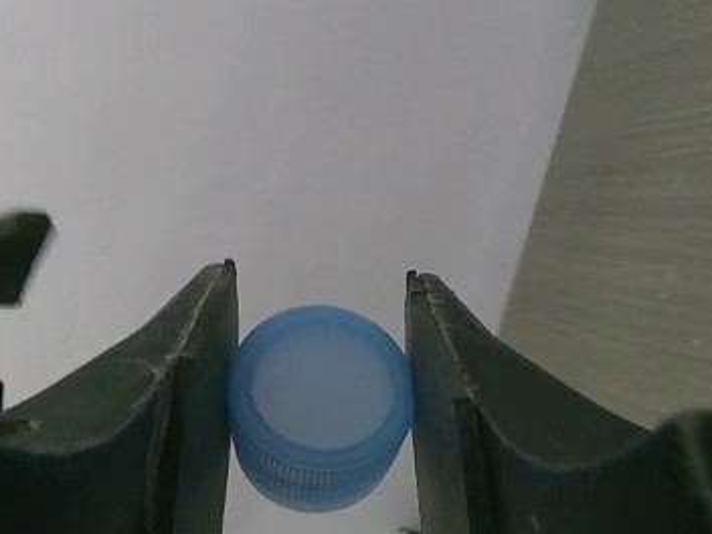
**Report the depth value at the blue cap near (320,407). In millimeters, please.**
Roughly 129 mm.

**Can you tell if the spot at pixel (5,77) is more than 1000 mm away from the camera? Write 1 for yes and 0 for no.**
0

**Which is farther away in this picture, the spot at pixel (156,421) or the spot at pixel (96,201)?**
Looks like the spot at pixel (96,201).

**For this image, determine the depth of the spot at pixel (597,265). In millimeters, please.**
The camera is 721 mm from the spot at pixel (597,265).

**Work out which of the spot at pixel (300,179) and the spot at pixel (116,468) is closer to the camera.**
The spot at pixel (116,468) is closer.

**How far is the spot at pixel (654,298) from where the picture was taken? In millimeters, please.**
I'd say 636 mm.

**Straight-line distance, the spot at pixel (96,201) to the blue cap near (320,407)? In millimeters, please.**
~720 mm

